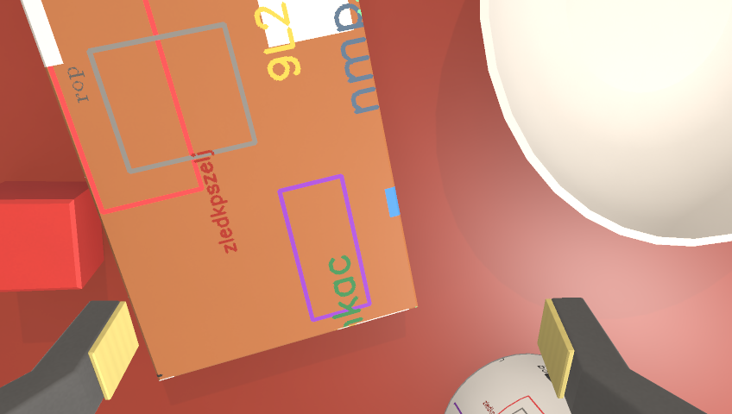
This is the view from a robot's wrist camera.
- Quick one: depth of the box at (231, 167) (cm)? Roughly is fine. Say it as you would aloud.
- Nineteen centimetres.
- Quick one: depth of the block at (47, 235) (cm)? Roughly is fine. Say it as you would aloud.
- Seventeen centimetres.
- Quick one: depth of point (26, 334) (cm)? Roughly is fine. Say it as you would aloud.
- Twenty-one centimetres.
